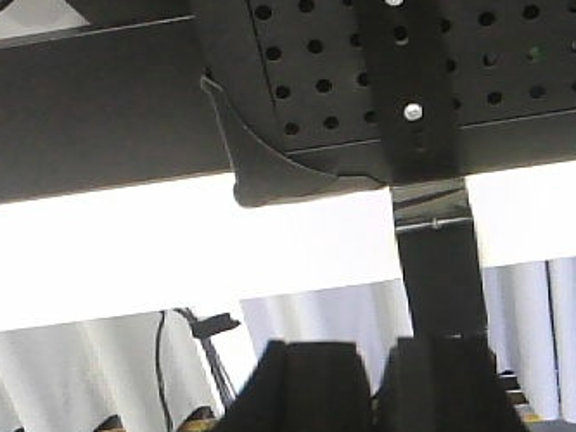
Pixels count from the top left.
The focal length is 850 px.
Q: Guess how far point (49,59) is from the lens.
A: Point (49,59) sits about 366 millimetres away.
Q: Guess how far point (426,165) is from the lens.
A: Point (426,165) sits about 334 millimetres away.
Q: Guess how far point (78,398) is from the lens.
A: Point (78,398) sits about 1463 millimetres away.
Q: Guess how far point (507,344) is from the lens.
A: Point (507,344) sits about 1288 millimetres away.
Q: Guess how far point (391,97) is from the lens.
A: Point (391,97) sits about 319 millimetres away.
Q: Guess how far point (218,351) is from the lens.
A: Point (218,351) sits about 712 millimetres away.
